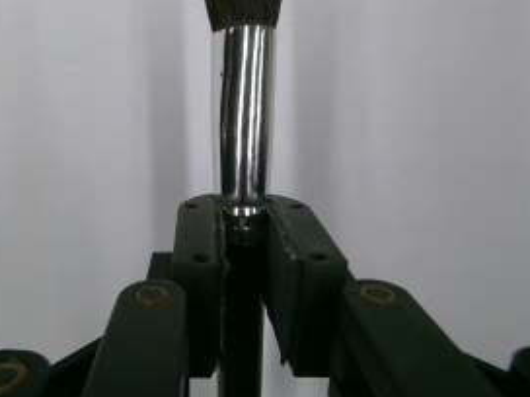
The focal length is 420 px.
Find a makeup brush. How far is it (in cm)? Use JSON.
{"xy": [238, 121], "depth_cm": 9.0}
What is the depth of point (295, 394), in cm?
15.6
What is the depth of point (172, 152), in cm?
15.8
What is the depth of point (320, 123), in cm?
15.7
